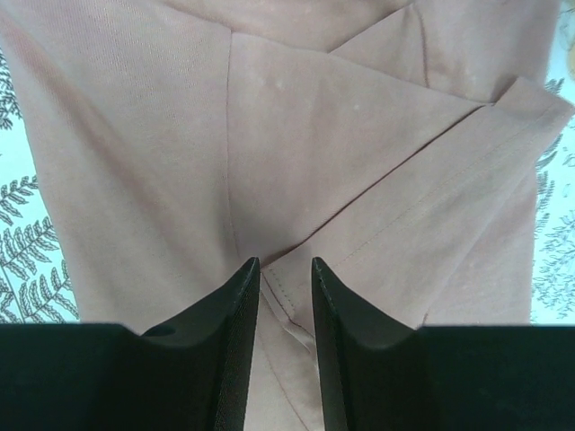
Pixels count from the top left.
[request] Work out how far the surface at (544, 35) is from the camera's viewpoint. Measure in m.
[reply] 0.169 metres
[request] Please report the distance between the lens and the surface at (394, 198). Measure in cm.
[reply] 16.8 centimetres
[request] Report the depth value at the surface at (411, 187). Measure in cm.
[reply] 16.8 centimetres
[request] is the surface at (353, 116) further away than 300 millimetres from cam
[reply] No
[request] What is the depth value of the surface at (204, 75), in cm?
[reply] 14.4 centimetres
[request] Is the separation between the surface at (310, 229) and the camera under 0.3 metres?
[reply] Yes
